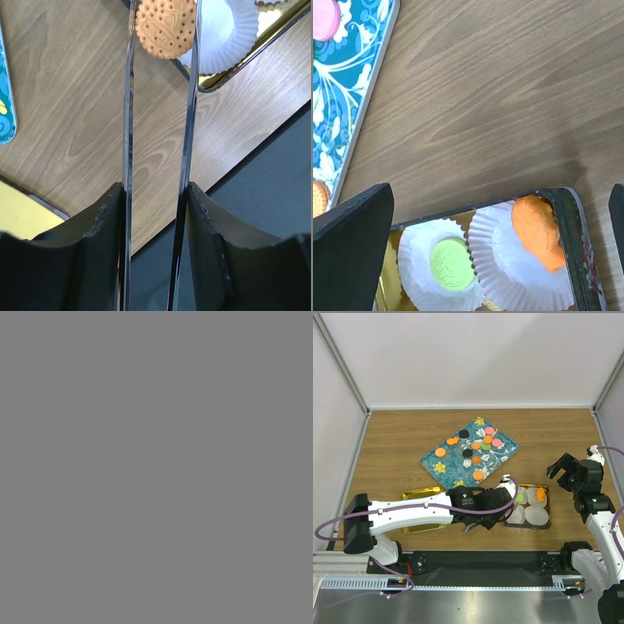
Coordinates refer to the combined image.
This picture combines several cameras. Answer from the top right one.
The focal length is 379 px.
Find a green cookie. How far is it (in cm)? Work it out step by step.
Position in the image: (452, 264)
Opposite edges: (444, 240), (458, 291)
Size in pixels = √((458 - 444)² + (291 - 240)²) = 53 px
True size ≈ 4.3 cm
Distance from the camera = focal length · true size / size in pixels = 379 · 4.3 / 53 = 30.7 cm
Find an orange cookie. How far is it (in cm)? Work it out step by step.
Position in the image: (537, 233)
Opposite edges: (527, 196), (546, 268)
Size in pixels = √((546 - 527)² + (268 - 196)²) = 74 px
True size ≈ 5.2 cm
Distance from the camera = focal length · true size / size in pixels = 379 · 5.2 / 74 = 26.6 cm
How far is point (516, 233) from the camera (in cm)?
26.2
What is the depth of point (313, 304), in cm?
9.0
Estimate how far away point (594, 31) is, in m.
0.25
